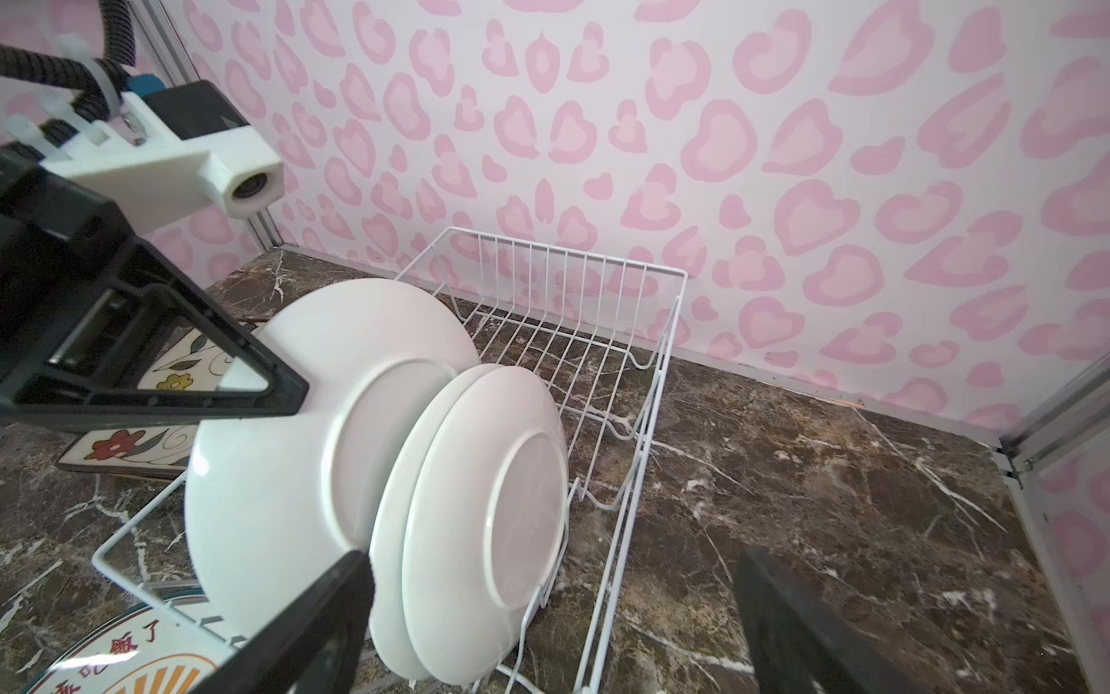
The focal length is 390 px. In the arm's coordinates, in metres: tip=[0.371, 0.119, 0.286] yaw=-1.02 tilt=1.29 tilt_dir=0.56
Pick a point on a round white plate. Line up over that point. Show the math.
Round white plate: pixel (287, 478)
Where the gripper would land: below the image
Gap right in the image ≈ -0.120 m
Gap up in the image ≈ 0.054 m
Image right, in the arm's axes = (cos(yaw), sin(yaw)) = (cos(-1.02), sin(-1.02)) = (0.523, -0.852)
Image up, in the arm's axes = (-sin(yaw), cos(yaw)) = (0.852, 0.523)
Move = gap right × image right + gap up × image up = -0.120 × (0.523, -0.852) + 0.054 × (0.852, 0.523) = (-0.017, 0.130) m
New position = tip + move = (0.371, 0.119) + (-0.017, 0.130) = (0.354, 0.249) m
Distance to move = √((-0.017)² + 0.130²) = 0.131 m
Lined up before moving (within 0.02 m)? 0.131 ≥ 0.02, so no
